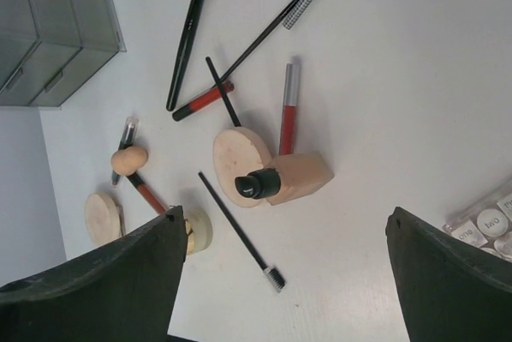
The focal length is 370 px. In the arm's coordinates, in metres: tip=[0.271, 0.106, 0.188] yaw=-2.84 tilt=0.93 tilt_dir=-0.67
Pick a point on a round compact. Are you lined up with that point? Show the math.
Round compact: pixel (492, 224)
Spot straight below the gripper: (427, 161)
Gap right in the picture ≈ 0.051 m
Gap up in the picture ≈ -0.040 m
Picture right, in the arm's axes = (cos(yaw), sin(yaw)) = (cos(-2.84), sin(-2.84)) = (-0.955, -0.297)
Picture up, in the arm's axes = (-sin(yaw), cos(yaw)) = (0.297, -0.955)
Move = gap right · picture right + gap up · picture up = 0.051 · (-0.955, -0.297) + (-0.040) · (0.297, -0.955) = (-0.061, 0.023) m
Target = tip + move = (0.271, 0.106) + (-0.061, 0.023) = (0.210, 0.129) m
Length of the move = √((-0.061)² + 0.023²) = 0.065 m
Lined up (within 0.02 m)? 0.065 ≥ 0.02, so no
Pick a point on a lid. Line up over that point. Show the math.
Lid: pixel (258, 185)
Spot straight below the gripper: (427, 161)
Gap right in the picture ≈ -0.100 m
Gap up in the picture ≈ -0.017 m
Picture right, in the arm's axes = (cos(yaw), sin(yaw)) = (cos(-2.84), sin(-2.84)) = (-0.955, -0.297)
Picture up, in the arm's axes = (-sin(yaw), cos(yaw)) = (0.297, -0.955)
Move = gap right · picture right + gap up · picture up = -0.100 · (-0.955, -0.297) + (-0.017) · (0.297, -0.955) = (0.090, 0.046) m
Target = tip + move = (0.271, 0.106) + (0.090, 0.046) = (0.361, 0.152) m
Length of the move = √(0.090² + 0.046²) = 0.101 m
Lined up already (within 0.02 m)? 0.101 ≥ 0.02, so no
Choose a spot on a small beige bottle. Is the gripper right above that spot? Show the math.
Small beige bottle: pixel (296, 174)
Spot straight below the gripper: (427, 161)
Gap right in the picture ≈ -0.093 m
Gap up in the picture ≈ -0.014 m
Picture right, in the arm's axes = (cos(yaw), sin(yaw)) = (cos(-2.84), sin(-2.84)) = (-0.955, -0.297)
Picture up, in the arm's axes = (-sin(yaw), cos(yaw)) = (0.297, -0.955)
Move = gap right · picture right + gap up · picture up = -0.093 · (-0.955, -0.297) + (-0.014) · (0.297, -0.955) = (0.085, 0.041) m
Target = tip + move = (0.271, 0.106) + (0.085, 0.041) = (0.356, 0.147) m
Length of the move = √(0.085² + 0.041²) = 0.094 m
Lined up (within 0.02 m)? 0.094 ≥ 0.02, so no
